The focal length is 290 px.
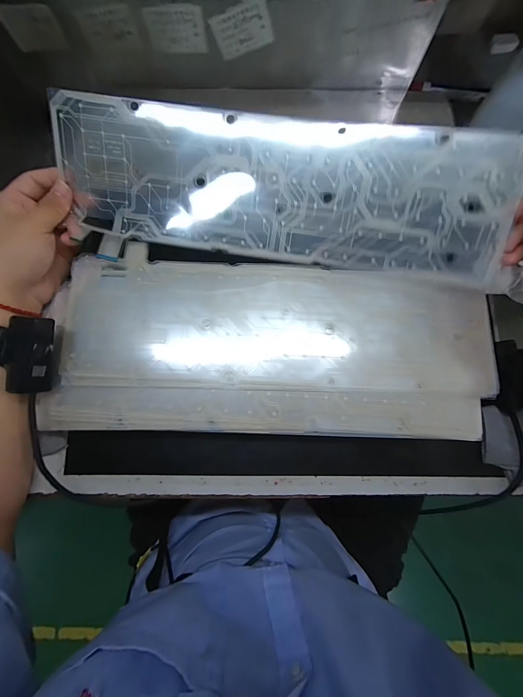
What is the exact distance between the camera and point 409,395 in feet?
0.92

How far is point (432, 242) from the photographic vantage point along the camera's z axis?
26.9 cm

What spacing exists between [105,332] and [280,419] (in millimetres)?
198

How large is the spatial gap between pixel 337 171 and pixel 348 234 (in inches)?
2.25

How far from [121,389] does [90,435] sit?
78 mm

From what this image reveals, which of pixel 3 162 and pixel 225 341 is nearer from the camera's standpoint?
pixel 225 341

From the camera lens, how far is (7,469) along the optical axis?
27.7 cm

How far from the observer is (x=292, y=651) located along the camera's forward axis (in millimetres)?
232

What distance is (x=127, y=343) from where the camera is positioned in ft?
0.95

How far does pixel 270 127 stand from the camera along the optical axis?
0.858 ft

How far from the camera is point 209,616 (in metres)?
0.26

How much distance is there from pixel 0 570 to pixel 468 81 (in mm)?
792

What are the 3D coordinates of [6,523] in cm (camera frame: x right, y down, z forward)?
(-24.8, 17.0, 27.9)

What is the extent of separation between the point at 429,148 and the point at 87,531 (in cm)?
74.5

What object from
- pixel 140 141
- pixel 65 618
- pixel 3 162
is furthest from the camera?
pixel 65 618

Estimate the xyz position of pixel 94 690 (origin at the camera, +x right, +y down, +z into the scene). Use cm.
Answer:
(-10.5, 21.4, 17.9)

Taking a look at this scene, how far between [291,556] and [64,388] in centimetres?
32.8

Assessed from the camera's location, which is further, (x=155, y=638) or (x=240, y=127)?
(x=240, y=127)

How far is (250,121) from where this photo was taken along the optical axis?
262 mm

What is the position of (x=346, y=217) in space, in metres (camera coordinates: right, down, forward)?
(0.083, -0.127, 0.277)

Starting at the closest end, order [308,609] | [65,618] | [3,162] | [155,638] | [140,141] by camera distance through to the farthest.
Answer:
1. [155,638]
2. [308,609]
3. [140,141]
4. [3,162]
5. [65,618]

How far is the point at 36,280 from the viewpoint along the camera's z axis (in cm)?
28.2

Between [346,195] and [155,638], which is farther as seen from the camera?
[346,195]
